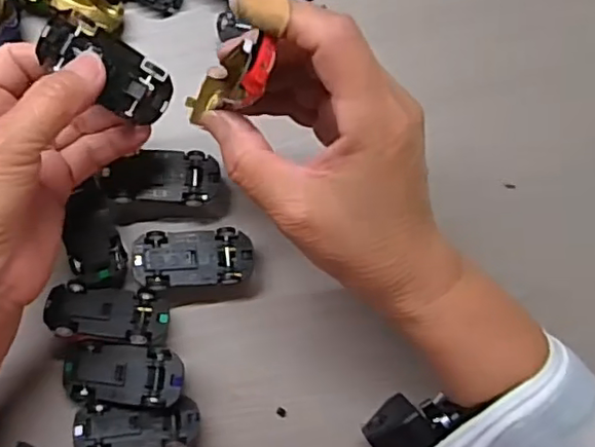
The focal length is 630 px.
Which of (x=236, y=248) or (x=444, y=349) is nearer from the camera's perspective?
(x=444, y=349)

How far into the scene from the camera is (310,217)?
0.870 feet

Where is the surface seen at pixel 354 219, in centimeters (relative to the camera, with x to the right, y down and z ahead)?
(2.2, -0.1, 26.4)

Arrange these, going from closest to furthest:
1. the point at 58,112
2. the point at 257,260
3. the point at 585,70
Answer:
the point at 58,112
the point at 257,260
the point at 585,70

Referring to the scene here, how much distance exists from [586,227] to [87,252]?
84.4 cm

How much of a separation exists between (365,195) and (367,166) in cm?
1.2

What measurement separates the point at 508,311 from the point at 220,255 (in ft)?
0.468

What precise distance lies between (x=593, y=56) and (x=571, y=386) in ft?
2.562

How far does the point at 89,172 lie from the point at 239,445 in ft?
0.552

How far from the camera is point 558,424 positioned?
28.6cm

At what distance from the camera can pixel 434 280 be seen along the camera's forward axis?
0.282 meters

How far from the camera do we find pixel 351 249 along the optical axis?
0.880 ft

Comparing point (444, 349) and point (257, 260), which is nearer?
point (444, 349)

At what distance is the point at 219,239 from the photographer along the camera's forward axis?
1.116 ft

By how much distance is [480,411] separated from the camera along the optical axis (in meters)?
0.294

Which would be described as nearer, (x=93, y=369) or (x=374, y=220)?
(x=374, y=220)

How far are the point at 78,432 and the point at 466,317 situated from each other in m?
0.196

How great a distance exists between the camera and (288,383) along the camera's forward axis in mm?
344

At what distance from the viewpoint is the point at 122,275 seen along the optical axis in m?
0.341

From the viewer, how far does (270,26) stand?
24.7cm

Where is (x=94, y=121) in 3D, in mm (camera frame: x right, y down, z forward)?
(-103, -52, 309)

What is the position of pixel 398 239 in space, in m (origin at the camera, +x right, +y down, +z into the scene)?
(0.040, 0.007, 0.271)

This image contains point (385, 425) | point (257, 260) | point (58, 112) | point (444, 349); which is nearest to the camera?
point (58, 112)
